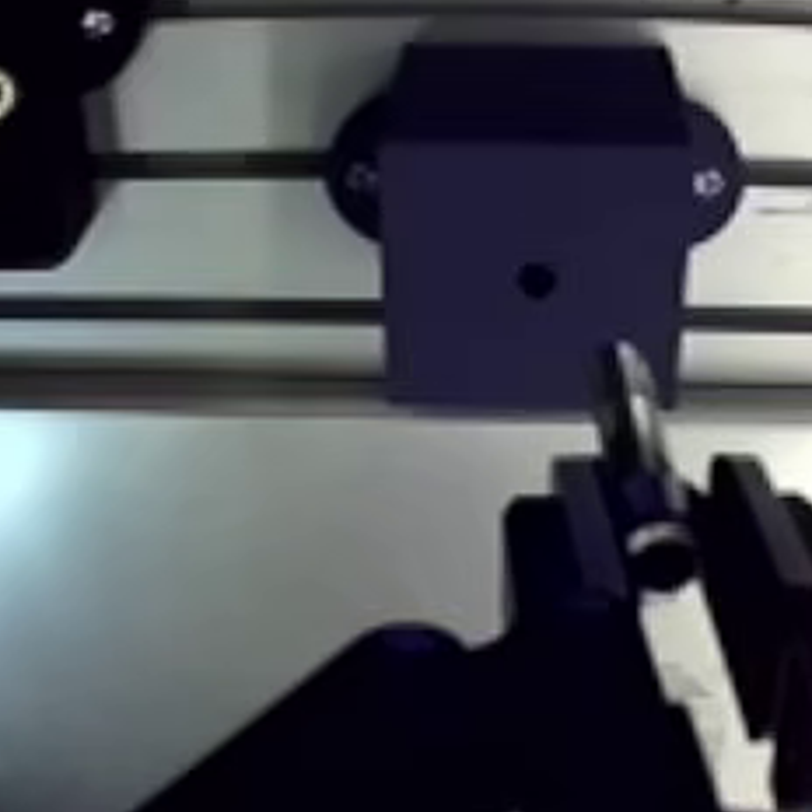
Q: Give me the width of the black holder @ x=530, y=173, please.
A: Roughly 10.6 cm.
Q: What's the distance to the black holder @ x=530, y=173 from the camera position?
A: Roughly 31.1 cm.
